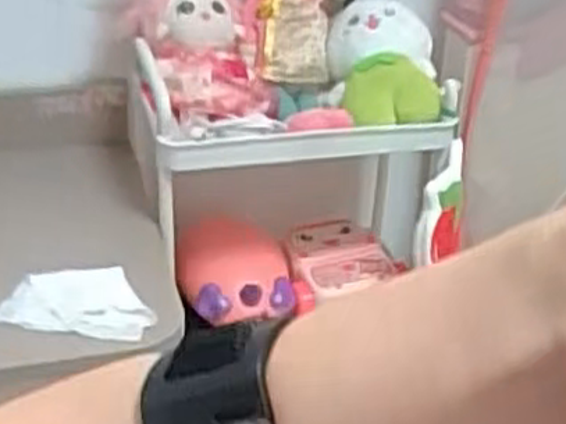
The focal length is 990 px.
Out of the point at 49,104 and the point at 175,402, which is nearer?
the point at 175,402

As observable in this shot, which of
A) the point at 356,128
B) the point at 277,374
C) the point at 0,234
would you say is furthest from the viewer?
the point at 0,234

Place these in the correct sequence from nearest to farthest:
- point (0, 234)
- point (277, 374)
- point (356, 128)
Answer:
point (277, 374) → point (356, 128) → point (0, 234)

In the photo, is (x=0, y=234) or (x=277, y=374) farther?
(x=0, y=234)

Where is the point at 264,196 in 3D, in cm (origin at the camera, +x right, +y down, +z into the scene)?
(-2.1, -1.8, 118.5)

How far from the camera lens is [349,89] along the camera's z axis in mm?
1137

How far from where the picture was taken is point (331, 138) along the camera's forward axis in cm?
109.6

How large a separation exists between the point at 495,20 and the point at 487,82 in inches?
3.88

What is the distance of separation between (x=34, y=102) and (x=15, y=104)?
0.070 ft

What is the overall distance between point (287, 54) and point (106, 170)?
30.2cm

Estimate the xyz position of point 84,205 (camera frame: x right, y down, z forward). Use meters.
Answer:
(-0.240, -0.008, 1.231)

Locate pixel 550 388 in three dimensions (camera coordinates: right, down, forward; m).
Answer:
(0.057, 0.037, 0.207)

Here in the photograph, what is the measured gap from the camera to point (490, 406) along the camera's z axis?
0.21 metres

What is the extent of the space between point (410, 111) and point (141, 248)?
35.2 centimetres

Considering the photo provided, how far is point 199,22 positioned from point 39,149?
0.29 meters

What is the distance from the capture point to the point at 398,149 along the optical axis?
113.5 centimetres

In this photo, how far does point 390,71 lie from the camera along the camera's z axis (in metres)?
1.11

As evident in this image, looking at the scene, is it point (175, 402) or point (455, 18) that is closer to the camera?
point (175, 402)

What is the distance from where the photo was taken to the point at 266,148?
3.573 ft

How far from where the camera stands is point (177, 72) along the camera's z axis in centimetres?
115.0

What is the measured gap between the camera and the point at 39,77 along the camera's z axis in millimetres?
1362

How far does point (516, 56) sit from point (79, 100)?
1.775 feet

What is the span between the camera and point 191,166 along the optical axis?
1079mm
